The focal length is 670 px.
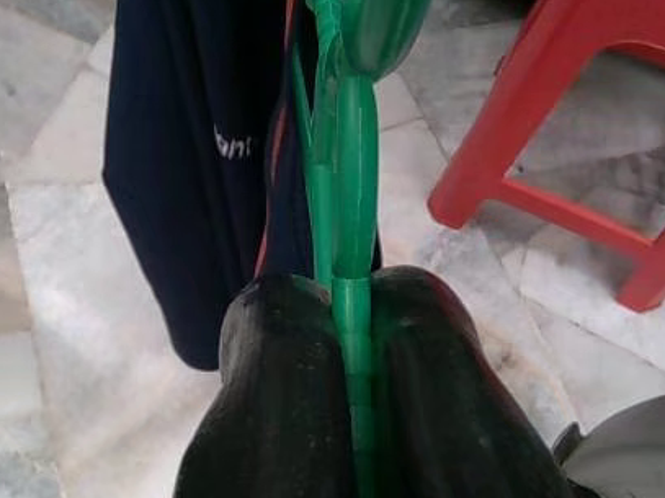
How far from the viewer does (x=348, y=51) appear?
0.076 metres

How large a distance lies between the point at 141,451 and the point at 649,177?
0.831 meters

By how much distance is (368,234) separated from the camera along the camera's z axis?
0.084m

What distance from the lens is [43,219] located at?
93.5 cm

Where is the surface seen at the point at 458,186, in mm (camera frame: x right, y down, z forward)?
(171, -84, 918)

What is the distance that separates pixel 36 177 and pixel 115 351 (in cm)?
30.6

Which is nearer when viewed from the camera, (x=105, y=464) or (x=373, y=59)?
(x=373, y=59)

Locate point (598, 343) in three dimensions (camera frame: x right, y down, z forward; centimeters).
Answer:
(35.3, 12.7, 89.6)

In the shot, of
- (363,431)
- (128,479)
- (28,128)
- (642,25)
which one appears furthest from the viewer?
(28,128)

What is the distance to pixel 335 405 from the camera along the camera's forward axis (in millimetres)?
66

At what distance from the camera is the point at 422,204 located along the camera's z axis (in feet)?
3.210

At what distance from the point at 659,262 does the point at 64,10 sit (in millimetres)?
989

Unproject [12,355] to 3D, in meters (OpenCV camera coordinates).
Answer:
(-0.420, 0.140, 0.848)

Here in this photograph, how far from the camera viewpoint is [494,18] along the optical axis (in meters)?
1.133

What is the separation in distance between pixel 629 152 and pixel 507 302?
344mm

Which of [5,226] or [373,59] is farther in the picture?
[5,226]

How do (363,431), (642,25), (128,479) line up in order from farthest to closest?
(128,479) > (642,25) > (363,431)

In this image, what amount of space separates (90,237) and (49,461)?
307 millimetres

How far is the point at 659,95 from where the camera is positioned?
3.648 ft

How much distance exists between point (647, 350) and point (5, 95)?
1.014m

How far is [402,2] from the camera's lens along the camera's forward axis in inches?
2.56

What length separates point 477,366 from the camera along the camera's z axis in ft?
0.225
